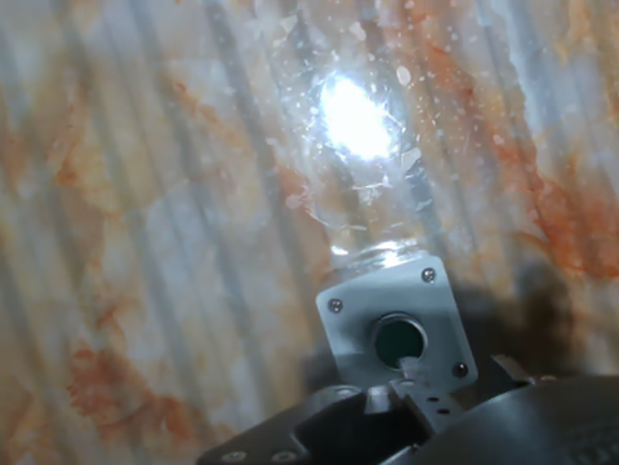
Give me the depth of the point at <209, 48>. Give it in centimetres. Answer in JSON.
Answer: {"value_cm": 37.4}
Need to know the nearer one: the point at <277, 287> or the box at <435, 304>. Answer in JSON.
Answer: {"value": "box at <435, 304>"}
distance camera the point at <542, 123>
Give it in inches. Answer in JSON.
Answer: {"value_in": 14.2}
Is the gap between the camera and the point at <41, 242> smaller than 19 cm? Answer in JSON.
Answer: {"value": false}
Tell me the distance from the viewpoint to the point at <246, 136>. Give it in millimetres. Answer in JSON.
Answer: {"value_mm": 376}
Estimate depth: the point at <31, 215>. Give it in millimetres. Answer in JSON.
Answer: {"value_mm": 387}
